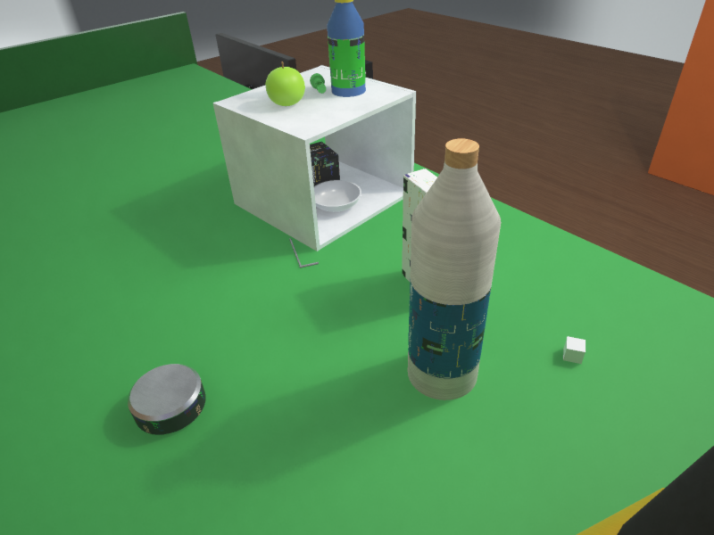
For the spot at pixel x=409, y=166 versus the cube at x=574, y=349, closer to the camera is the cube at x=574, y=349.
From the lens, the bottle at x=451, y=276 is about 51.7 centimetres away.
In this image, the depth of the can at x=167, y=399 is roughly 60.9 centimetres.
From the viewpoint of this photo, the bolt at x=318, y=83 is 90.1 centimetres away.
